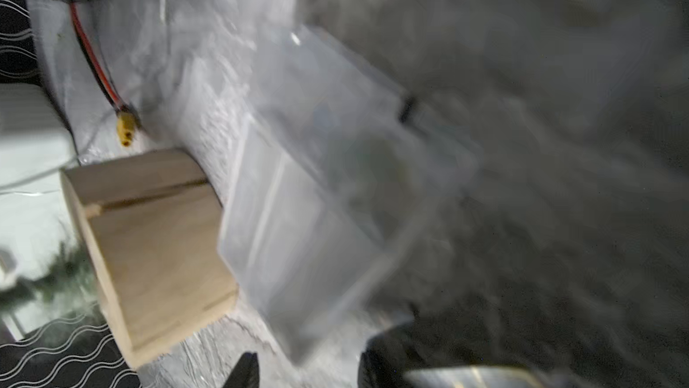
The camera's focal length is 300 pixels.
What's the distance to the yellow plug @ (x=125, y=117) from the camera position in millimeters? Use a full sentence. The scene depth at the yellow plug @ (x=125, y=117) is 188 millimetres.
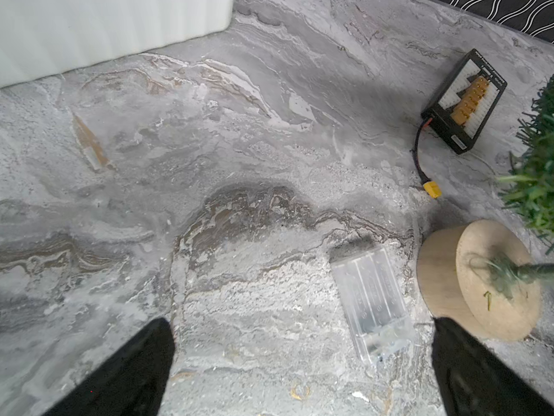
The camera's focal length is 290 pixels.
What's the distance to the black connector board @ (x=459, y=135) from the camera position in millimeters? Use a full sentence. The scene depth at the black connector board @ (x=459, y=135) is 337 millimetres.
